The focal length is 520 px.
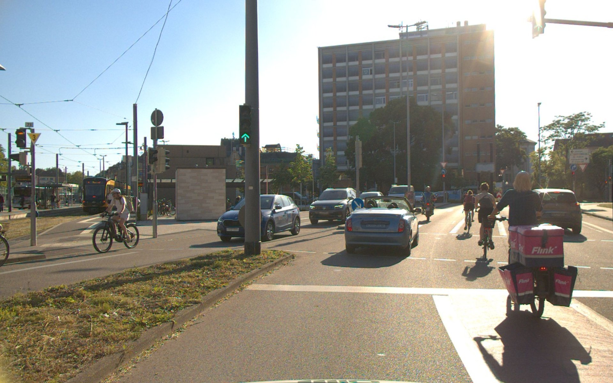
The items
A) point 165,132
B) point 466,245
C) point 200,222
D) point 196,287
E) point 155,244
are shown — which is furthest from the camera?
point 200,222

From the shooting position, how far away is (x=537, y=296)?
6643mm

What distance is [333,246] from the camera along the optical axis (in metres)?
14.5

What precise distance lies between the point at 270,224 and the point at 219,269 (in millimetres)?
7318

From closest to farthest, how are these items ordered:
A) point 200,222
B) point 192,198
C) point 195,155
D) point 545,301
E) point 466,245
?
1. point 545,301
2. point 466,245
3. point 200,222
4. point 192,198
5. point 195,155

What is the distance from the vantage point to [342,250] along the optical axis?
13.6 m

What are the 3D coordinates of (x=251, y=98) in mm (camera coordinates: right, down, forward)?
(-1314, -1885, 11339)

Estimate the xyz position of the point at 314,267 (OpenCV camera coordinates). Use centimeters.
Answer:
(6, 153, 1042)

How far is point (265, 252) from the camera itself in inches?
461

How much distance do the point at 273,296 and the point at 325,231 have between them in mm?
12012

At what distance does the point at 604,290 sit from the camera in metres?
8.30

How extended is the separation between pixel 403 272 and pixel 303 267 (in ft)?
6.54

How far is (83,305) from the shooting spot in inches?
249

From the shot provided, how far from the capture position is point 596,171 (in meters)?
79.3

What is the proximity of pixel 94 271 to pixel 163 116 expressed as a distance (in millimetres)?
10163

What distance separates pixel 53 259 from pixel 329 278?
780cm

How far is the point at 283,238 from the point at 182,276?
894cm

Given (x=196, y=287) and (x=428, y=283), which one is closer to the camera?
(x=196, y=287)

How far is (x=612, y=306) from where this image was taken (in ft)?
23.5

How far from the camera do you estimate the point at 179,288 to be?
7548 mm

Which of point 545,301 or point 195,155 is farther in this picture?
point 195,155

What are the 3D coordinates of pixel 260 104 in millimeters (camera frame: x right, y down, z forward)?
(-1162, -1811, 11630)

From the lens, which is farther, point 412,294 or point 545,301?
point 412,294
